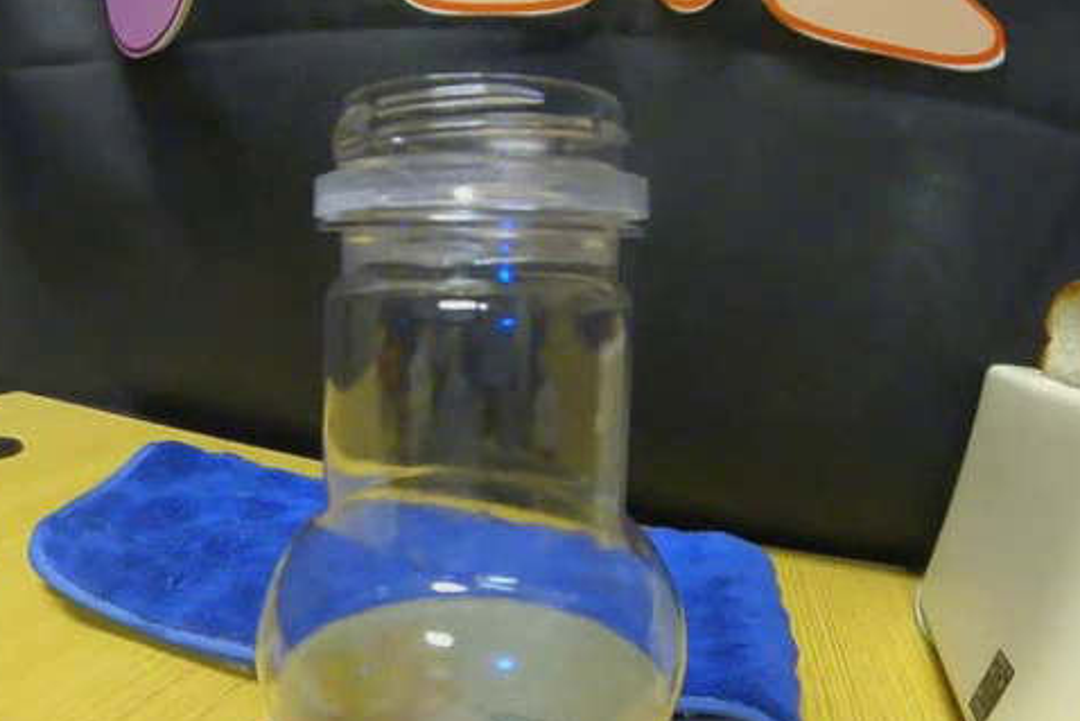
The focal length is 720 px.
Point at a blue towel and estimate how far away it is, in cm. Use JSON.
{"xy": [166, 541], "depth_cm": 33.5}
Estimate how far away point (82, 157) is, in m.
0.524
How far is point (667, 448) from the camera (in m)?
0.438
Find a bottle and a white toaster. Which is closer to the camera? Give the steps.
Bottle: at (466, 649), depth: about 8.7 cm
White toaster: at (1078, 586), depth: about 18.2 cm
Depths: 8.7 < 18.2
Closer to the camera: bottle
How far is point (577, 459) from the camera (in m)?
0.092
